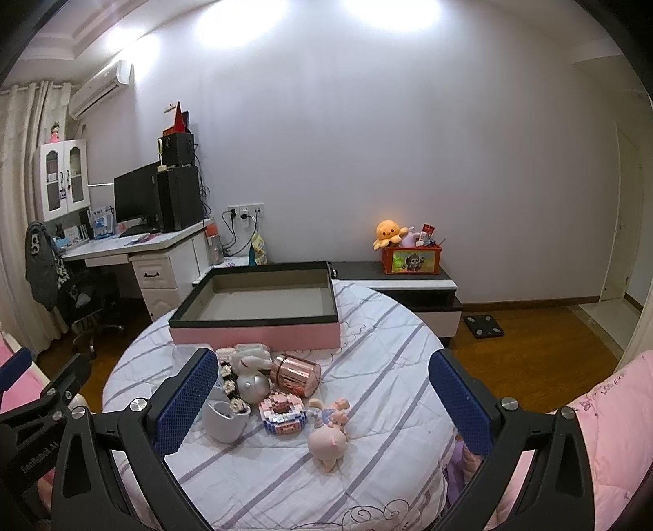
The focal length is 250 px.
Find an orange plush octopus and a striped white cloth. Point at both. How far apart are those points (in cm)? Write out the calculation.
Orange plush octopus: at (388, 233), depth ≈ 134.4 cm
Striped white cloth: at (261, 482), depth ≈ 18.2 cm
Difference across the image ≈ 62.3 cm
Depth difference = 134.4 - 18.2 = 116.2 cm
Straight-line distance = √(difference across the image² + depth difference²) = √(62.3² + 116.2²) = 131.8 cm
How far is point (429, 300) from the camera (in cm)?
128.5
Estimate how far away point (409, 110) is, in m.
1.189
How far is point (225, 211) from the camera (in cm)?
152.2
